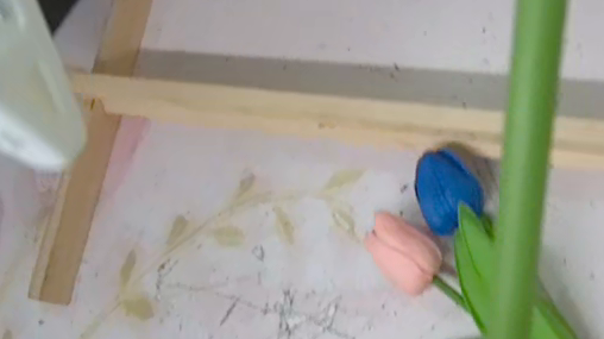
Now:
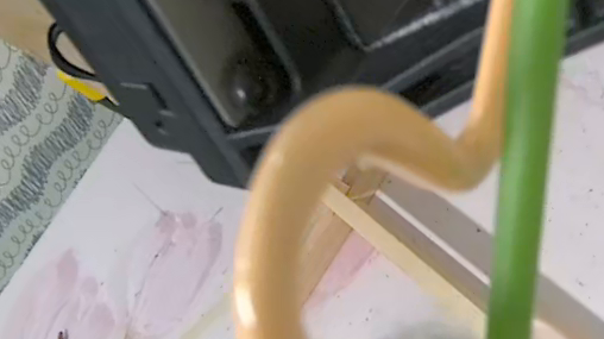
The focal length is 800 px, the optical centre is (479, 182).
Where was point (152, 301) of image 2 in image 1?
out of view
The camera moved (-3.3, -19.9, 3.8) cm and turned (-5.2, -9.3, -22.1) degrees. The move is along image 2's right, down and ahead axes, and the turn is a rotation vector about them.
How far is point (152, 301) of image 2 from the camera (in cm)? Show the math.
Match in image 1: out of view, so can't triangulate
Depth by eye ≈ 61.4 cm
